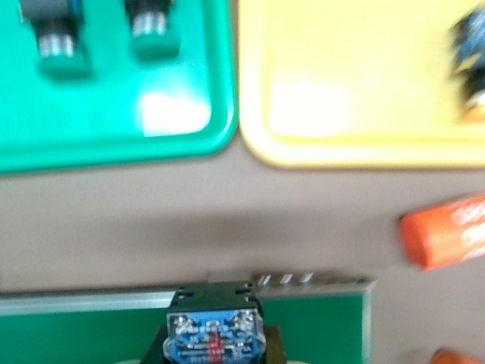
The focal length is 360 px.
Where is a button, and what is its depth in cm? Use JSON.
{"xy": [215, 343], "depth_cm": 13.2}
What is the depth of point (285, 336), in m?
0.244
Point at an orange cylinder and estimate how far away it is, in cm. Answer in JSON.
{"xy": [467, 225], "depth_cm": 27.1}
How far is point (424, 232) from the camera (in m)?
0.272
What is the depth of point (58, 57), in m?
0.257
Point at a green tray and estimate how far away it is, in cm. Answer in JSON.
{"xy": [177, 132], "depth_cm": 28.8}
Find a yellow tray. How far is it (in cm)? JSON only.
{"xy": [363, 93], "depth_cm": 29.0}
